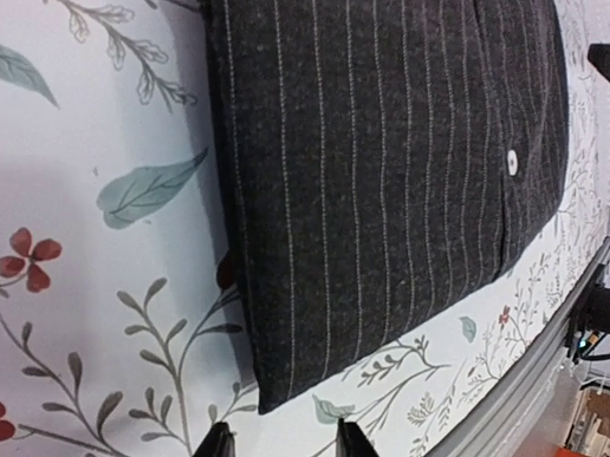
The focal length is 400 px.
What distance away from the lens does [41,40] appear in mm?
71

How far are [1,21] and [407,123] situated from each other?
111 mm

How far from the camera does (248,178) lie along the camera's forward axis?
0.087 m

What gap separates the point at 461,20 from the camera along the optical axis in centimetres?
12.5

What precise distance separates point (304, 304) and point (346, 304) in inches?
0.60

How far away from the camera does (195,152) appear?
10.1 cm

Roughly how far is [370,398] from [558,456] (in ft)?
2.674

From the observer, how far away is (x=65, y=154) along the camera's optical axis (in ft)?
0.261

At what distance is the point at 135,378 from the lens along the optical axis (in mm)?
96

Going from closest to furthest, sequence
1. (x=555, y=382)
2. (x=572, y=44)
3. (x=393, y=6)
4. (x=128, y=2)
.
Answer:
(x=128, y=2) < (x=393, y=6) < (x=572, y=44) < (x=555, y=382)

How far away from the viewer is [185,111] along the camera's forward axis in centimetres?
9.7

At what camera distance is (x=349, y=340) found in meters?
0.115

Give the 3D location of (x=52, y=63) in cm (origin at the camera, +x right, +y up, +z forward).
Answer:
(-5.7, 3.8, 7.4)

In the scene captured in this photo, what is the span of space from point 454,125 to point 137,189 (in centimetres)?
10.3

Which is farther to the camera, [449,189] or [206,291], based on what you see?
[449,189]

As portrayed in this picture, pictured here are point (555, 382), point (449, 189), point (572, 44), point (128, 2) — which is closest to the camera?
point (128, 2)

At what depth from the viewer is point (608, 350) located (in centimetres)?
57.5

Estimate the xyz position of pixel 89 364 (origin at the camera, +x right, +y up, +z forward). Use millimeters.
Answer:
(-54, -34, 88)

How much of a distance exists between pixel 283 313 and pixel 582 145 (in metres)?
0.423

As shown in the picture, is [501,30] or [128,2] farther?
[501,30]

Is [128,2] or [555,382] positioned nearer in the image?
[128,2]

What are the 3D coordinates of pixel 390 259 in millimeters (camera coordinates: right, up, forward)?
(26, -9, 119)
